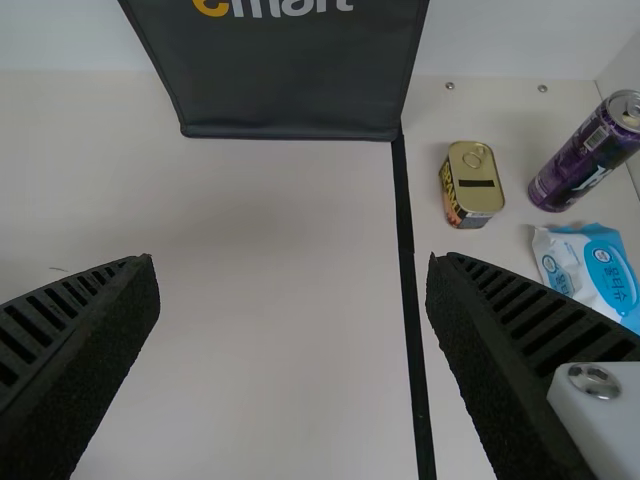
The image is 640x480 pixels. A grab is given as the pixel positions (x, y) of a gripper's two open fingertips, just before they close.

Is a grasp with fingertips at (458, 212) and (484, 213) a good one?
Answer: No

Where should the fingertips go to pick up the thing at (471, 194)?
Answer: [[437, 211], [505, 213]]

